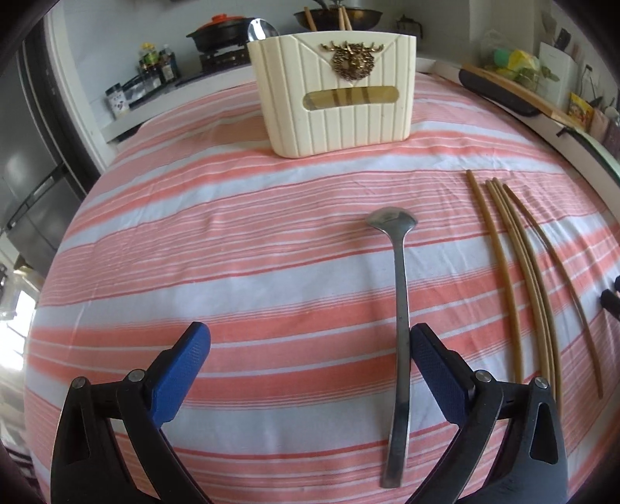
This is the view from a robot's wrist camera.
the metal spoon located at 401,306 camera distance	12.2 cm
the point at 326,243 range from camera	15.8 cm
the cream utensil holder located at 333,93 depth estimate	17.9 cm
